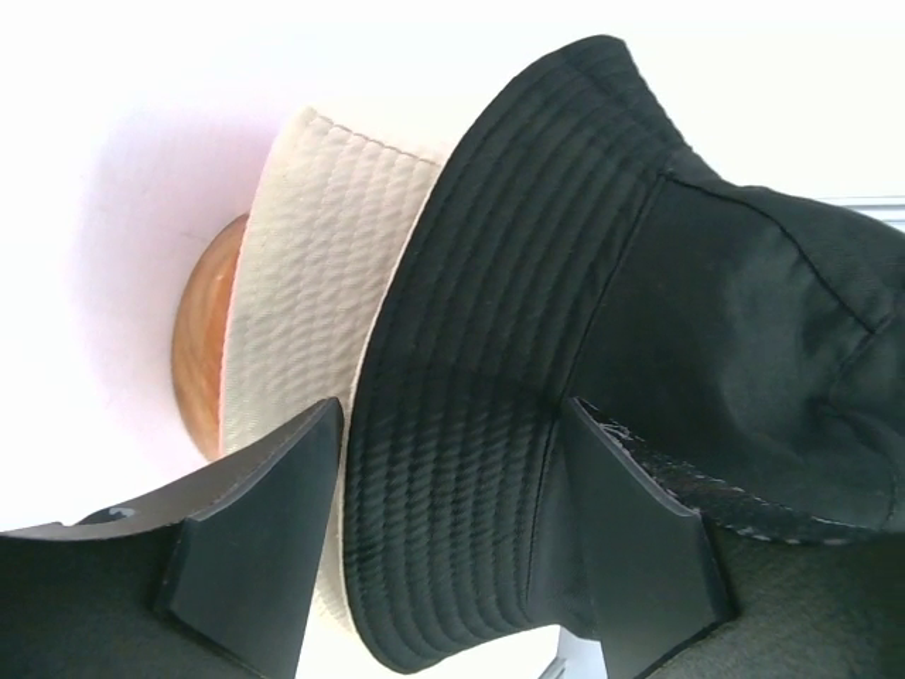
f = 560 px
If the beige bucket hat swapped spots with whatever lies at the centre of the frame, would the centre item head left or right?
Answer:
Left.
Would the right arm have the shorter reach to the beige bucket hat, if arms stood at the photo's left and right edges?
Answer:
No.
